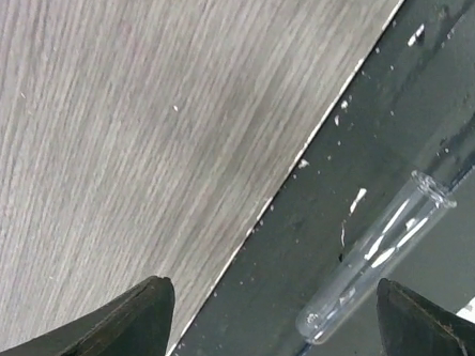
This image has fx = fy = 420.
> What's the camera's distance to the test tube at <418, 205>, in inches? Digits only.
7.3
> For alignment with the test tube at <418, 205>, what lateral step should the arm take, in inches?
2.5 right
